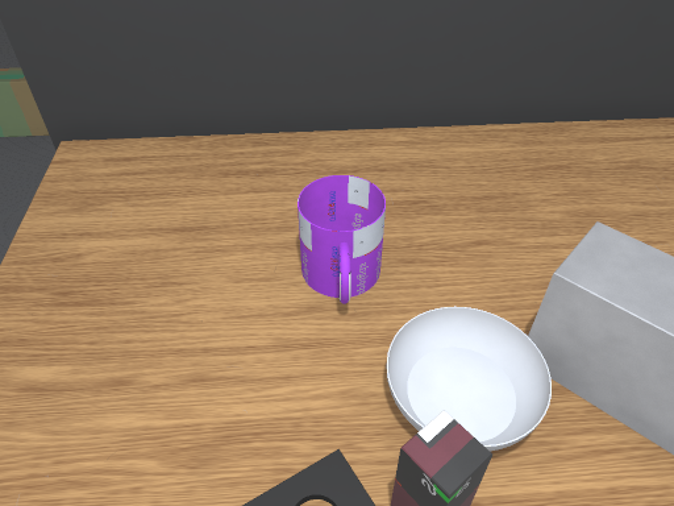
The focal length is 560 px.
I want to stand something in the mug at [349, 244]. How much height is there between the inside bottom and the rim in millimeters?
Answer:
84
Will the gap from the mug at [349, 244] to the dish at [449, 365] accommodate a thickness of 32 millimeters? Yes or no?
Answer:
Yes.
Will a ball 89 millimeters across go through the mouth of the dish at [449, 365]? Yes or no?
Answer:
Yes.
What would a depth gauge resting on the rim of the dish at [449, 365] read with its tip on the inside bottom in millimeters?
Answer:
33
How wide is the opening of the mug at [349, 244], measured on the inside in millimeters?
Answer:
78
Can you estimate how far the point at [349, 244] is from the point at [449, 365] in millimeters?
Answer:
135
